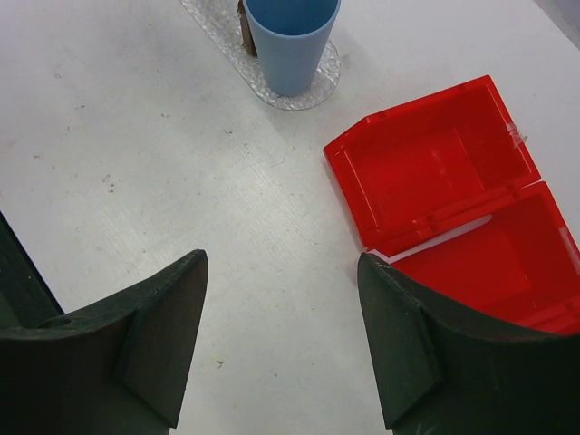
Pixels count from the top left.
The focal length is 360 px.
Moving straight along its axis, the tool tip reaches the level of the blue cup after two hundred forty-nine millimetres.
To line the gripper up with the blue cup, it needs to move nine millimetres right.
